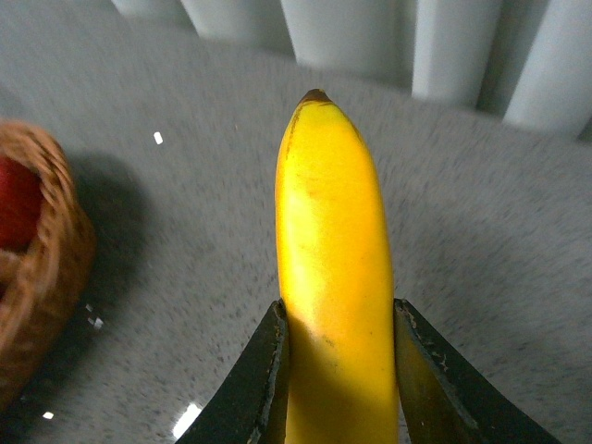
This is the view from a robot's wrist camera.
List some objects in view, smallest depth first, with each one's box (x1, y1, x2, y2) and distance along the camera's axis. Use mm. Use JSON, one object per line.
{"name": "brown wicker basket", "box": [0, 121, 96, 411], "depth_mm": 223}
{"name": "red apple", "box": [0, 156, 43, 251], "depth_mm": 283}

